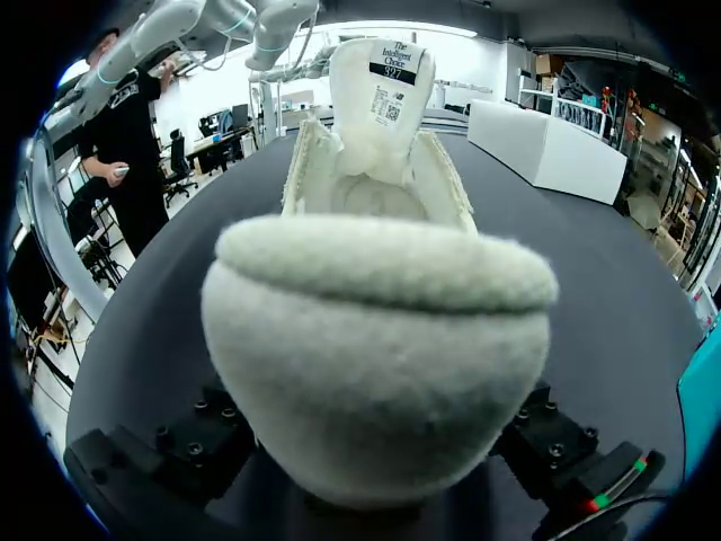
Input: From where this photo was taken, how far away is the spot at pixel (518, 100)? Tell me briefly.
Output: Estimated at 288.1 centimeters.
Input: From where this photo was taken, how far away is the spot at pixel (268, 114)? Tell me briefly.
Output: Estimated at 147.4 centimeters.
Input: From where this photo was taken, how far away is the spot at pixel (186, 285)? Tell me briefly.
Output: Estimated at 18.3 centimeters.
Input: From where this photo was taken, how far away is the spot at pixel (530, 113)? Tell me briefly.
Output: Estimated at 29.4 centimeters.
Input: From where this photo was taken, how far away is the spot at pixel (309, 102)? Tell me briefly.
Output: Estimated at 320.9 centimeters.
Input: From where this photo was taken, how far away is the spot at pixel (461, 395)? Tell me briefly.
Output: Estimated at 4.0 centimeters.
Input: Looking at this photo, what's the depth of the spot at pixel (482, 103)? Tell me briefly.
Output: 45.9 centimeters, roughly.
